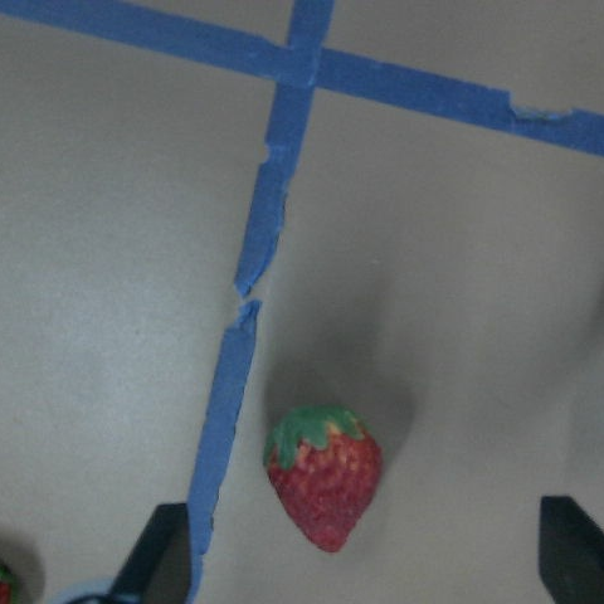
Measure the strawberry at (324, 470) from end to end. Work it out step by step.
Real size ≈ 3.1 cm
Opposite edges: (279, 424), (364, 510)
Size in pixels = √((364 - 279)² + (510 - 424)²) = 121 px
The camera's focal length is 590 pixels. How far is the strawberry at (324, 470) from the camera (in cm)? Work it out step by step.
Depth = focal length · real size / size in pixels = 590 · 3.1 / 121 = 15.1 cm
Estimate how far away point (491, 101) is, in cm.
15.0
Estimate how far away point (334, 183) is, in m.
0.16
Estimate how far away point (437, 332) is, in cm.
16.4
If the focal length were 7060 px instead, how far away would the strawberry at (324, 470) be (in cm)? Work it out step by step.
Depth = focal length · real size / size in pixels = 7060 · 3.1 / 121 = 180.9 cm
